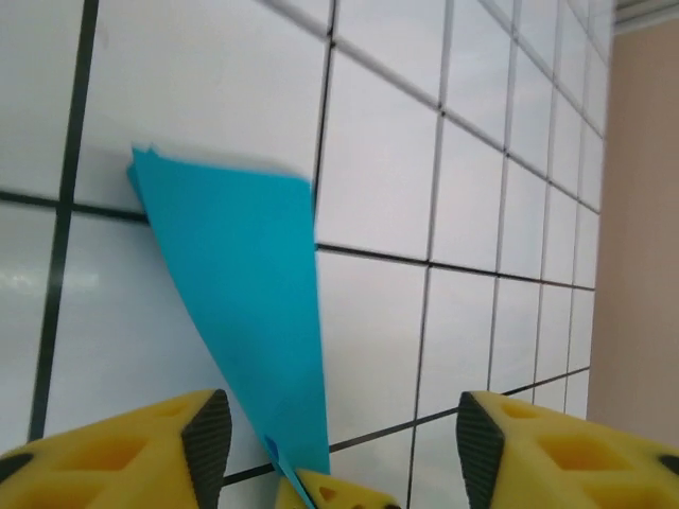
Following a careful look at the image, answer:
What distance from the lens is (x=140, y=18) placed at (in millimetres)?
141

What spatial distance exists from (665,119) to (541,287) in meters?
0.35

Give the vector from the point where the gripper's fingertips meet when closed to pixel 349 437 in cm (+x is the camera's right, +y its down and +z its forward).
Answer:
(0.5, 6.1, 12.7)

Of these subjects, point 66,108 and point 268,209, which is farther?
point 268,209

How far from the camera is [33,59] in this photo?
0.397 feet

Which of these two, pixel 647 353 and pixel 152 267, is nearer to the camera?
pixel 152 267

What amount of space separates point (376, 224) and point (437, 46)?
130mm

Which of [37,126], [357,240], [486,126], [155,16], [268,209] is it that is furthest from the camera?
[486,126]

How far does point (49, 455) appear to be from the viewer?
6.4 centimetres

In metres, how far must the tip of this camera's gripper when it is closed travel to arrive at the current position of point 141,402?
0.09

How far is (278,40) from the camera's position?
181 mm

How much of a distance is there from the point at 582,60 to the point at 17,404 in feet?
1.92

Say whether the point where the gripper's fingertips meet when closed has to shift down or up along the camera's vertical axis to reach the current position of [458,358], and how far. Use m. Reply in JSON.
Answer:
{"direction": "down", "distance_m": 0.038}

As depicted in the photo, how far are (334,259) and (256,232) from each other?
0.05m

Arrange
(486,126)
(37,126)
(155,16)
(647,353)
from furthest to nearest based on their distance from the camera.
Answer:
(647,353), (486,126), (155,16), (37,126)

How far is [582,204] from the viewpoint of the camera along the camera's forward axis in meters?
0.50

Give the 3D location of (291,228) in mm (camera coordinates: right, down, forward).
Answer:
(-20, -13, 185)

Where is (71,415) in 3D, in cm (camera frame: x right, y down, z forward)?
(-8.4, 5.0, 13.0)

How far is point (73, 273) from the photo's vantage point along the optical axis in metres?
0.13

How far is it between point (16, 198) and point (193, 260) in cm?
5.6

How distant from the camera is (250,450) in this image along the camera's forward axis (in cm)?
17.8

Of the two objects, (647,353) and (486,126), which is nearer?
(486,126)

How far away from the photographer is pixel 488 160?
32.2 centimetres

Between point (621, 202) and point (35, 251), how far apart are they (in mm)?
662

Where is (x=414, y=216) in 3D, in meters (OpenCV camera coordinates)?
(0.047, -0.024, 0.256)

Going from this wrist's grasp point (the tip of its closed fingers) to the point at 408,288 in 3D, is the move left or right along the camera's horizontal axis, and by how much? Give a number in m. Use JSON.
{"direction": "right", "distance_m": 0.042}

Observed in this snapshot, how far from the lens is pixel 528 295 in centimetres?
38.7
